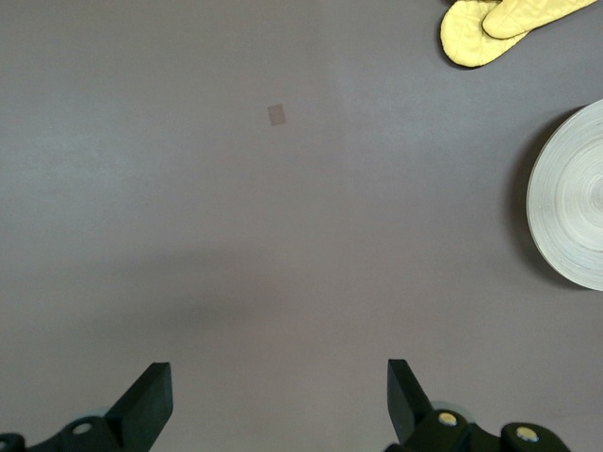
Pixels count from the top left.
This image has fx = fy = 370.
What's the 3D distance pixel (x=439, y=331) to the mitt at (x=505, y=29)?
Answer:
475 mm
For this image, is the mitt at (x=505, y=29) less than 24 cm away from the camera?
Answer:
No
